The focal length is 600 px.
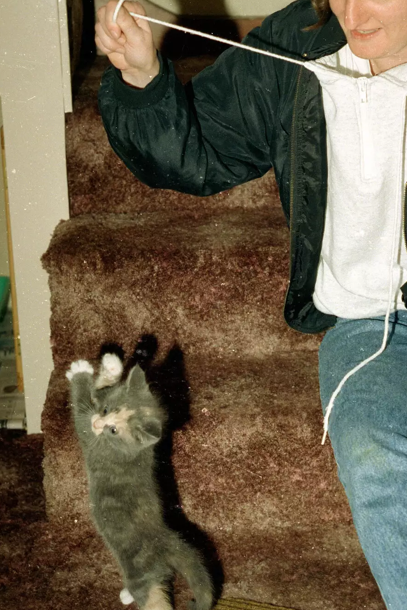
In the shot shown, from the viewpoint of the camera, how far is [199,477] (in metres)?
1.26

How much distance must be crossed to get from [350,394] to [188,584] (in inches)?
22.1

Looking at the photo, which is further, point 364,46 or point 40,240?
point 40,240

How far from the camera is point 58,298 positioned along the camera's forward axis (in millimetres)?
1359

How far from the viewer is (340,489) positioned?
125 cm

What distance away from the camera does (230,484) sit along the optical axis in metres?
1.26

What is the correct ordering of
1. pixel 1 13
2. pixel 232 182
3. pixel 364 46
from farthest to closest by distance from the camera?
pixel 1 13 → pixel 232 182 → pixel 364 46

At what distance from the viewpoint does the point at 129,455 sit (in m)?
1.12

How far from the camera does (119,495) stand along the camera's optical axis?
113cm

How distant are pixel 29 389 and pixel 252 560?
2.27 ft

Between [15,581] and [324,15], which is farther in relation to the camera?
[15,581]

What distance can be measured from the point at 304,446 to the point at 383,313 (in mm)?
366

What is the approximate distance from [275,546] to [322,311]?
0.58 meters

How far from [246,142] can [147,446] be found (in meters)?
0.58

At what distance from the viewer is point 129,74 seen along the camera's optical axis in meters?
0.88

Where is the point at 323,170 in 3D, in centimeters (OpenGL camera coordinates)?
(19, 21, -95)

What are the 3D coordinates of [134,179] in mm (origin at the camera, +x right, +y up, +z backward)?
(-170, 310, -1478)

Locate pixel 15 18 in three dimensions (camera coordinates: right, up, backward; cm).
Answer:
(-39, 60, -124)

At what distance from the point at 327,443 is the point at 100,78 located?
110 centimetres

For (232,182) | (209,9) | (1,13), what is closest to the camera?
(232,182)

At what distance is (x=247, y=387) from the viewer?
1306 mm

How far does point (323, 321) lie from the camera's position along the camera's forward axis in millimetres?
1089

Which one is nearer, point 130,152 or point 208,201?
point 130,152
